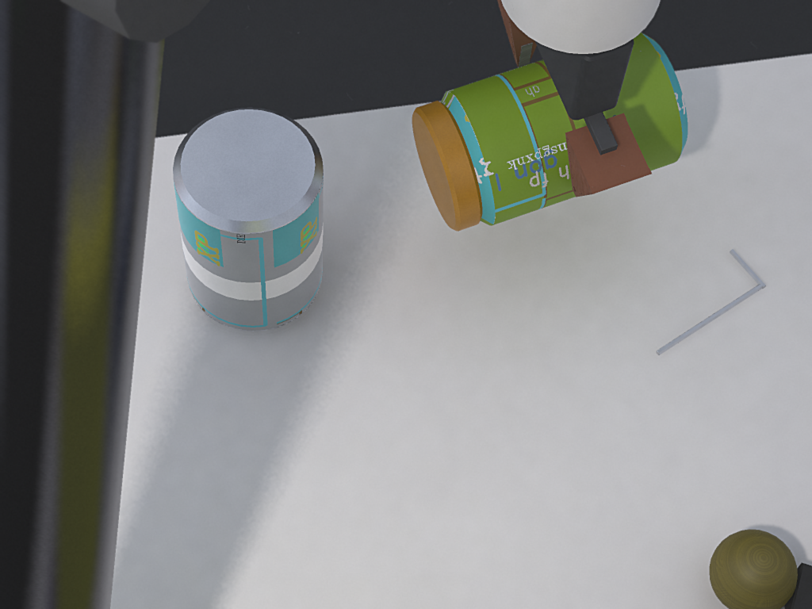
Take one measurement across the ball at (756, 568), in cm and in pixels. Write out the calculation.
Physical size ~ 4.2 cm
Edge pixels: (709, 568), (796, 568)
Size in the image = 796 - 709 = 87 px
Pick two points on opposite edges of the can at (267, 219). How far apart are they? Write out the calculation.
Physical size ~ 7.1 cm
Edge pixels: (179, 219), (322, 219)
Size in the image = 322 - 179 = 143 px
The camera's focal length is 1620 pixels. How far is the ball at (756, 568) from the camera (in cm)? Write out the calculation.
Depth = focal length * physical size / size in the image = 1620 * 4.2 / 87 = 78.2 cm
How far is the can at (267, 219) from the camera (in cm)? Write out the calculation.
Depth = focal length * physical size / size in the image = 1620 * 7.1 / 143 = 80.4 cm
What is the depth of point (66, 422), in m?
0.427
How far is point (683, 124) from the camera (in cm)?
83.9
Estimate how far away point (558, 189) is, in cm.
83.9
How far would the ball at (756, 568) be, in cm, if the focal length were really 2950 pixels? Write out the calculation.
Depth = focal length * physical size / size in the image = 2950 * 4.2 / 87 = 142.4 cm
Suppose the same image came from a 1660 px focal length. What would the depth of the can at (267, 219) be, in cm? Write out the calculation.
Depth = focal length * physical size / size in the image = 1660 * 7.1 / 143 = 82.4 cm
